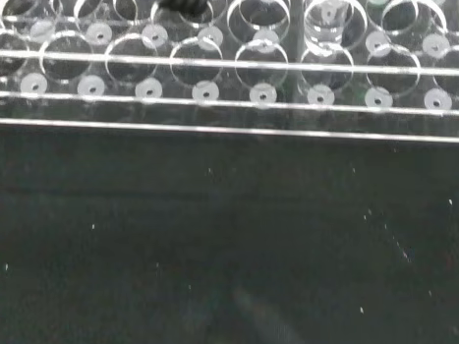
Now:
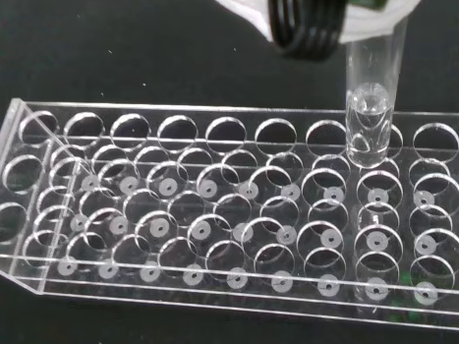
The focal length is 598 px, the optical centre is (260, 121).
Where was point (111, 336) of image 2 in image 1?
out of view
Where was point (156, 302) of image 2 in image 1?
[43, 122]
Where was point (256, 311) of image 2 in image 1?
[172, 128]
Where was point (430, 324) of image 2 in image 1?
[383, 133]
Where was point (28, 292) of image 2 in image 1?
out of view
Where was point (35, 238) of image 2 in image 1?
out of view
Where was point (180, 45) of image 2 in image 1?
out of view
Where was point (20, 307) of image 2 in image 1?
out of view
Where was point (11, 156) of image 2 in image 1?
out of view
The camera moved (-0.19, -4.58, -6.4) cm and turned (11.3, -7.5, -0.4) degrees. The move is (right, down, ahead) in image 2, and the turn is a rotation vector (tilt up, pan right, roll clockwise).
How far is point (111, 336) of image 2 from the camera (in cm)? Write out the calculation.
Same point in image 1: out of view, so can't triangulate
Estimated depth: about 31.3 cm
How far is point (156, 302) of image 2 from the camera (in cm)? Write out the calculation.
Same point in image 1: (43, 122)
Lens distortion: small
Without the rotation = (43, 122) rotated by (-11.3, 7.5, 0.4) degrees = (125, 238)
Parallax in y = 238 - 302 = -64 px
Pixels from centre = 238 - 121 = 117 px
Depth = (focal length * move down - pixels from centre * move ahead) / parallax = (598 * (-4.58) - 117 * (-6.4)) / (-64) = (-2738.84 - (-748.8)) / (-64) = -1990.04 / (-64) = 31.1 cm
